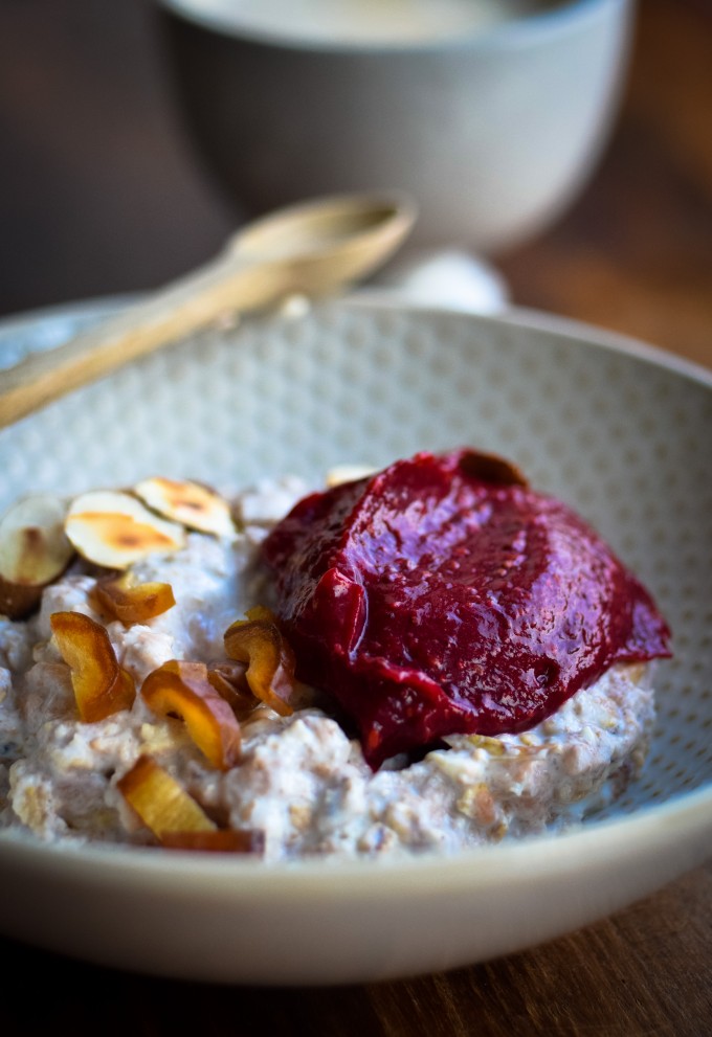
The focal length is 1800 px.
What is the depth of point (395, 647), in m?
0.26
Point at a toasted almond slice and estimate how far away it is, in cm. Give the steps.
Pixel: (118, 530)
Edge pixels: (66, 518), (184, 543)
Apparent size = √((184 - 66)² + (543 - 518)²) = 121 px
Real size ≈ 1.9 cm
Depth = focal length · real size / apparent size = 1800 · 1.9 / 121 = 28.3 cm
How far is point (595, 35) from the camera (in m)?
0.41
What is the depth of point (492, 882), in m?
0.21
